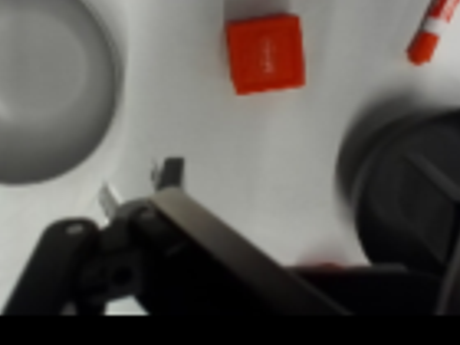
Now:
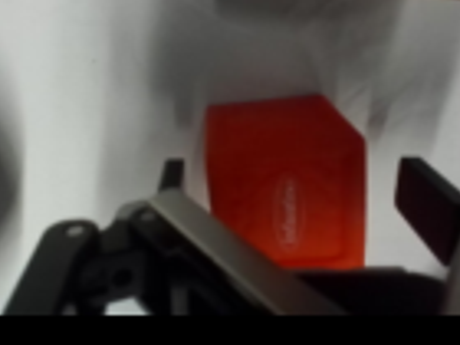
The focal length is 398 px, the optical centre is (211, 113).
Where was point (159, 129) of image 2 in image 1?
[199, 35]
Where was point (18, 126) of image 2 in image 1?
[125, 36]
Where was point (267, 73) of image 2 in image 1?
[255, 1]
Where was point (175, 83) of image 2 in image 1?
[207, 9]
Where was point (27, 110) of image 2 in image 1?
[130, 27]
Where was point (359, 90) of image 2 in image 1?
[303, 8]
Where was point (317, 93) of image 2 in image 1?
[281, 11]
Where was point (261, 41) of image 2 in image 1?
out of view
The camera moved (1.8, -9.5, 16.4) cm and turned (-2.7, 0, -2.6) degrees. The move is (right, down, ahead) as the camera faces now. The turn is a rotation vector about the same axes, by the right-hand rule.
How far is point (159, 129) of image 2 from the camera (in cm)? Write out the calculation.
In image 1: (199, 35)
Lens distortion: small
With the camera's turn undone = (199, 35) rotated by (2.7, 0, 2.6) degrees = (203, 15)
Parallax in y = 15 - 129 = -114 px
Pixels from centre = 15 - 113 = -98 px
Depth = (focal length * move down - pixels from centre * move ahead) / parallax = (398 * (-9.5) - (-98) * 16.4) / (-114) = (-3781 - (-1607.2)) / (-114) = -2173.8 / (-114) = 19.1 cm
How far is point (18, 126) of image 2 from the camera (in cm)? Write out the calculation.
In image 1: (125, 36)
Lens distortion: small
With the camera's turn undone = (125, 36) rotated by (2.7, 0, 2.6) degrees = (128, 12)
Parallax in y = 12 - 126 = -114 px
Pixels from centre = 12 - 113 = -101 px
Depth = (focal length * move down - pixels from centre * move ahead) / parallax = (398 * (-9.5) - (-101) * 16.4) / (-114) = (-3781 - (-1656.4)) / (-114) = -2124.6 / (-114) = 18.6 cm
